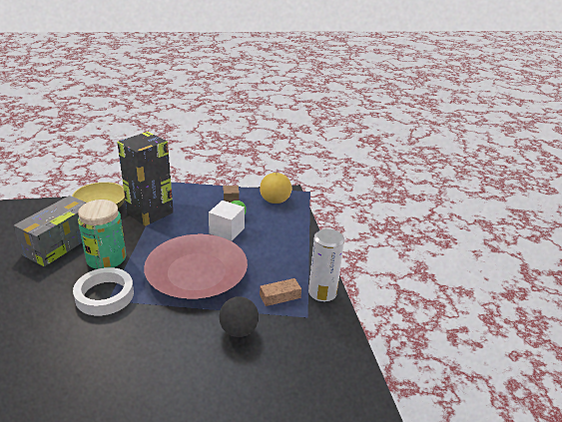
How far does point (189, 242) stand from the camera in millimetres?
1037

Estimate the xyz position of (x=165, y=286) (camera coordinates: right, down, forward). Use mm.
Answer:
(-215, 141, 923)

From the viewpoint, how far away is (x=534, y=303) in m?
1.894

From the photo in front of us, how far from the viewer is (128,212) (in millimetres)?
1137

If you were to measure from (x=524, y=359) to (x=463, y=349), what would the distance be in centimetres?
19.2

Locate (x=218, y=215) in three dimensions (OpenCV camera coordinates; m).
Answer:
(-0.133, 0.011, 1.055)

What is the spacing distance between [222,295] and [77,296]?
25.5 cm

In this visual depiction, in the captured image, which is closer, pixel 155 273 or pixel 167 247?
pixel 155 273

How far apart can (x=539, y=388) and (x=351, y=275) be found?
72.3cm

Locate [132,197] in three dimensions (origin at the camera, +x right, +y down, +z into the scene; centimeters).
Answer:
(-32.7, -3.1, 109.4)

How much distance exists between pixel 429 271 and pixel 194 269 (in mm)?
1297

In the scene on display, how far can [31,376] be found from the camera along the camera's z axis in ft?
2.481

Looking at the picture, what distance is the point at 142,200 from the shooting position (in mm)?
1069

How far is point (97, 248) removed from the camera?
3.081ft

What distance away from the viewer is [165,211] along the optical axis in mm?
1135

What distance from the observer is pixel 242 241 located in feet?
3.527

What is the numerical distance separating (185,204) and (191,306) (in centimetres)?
35.3

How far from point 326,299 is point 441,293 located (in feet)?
3.708

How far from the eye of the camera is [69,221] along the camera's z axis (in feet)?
3.262
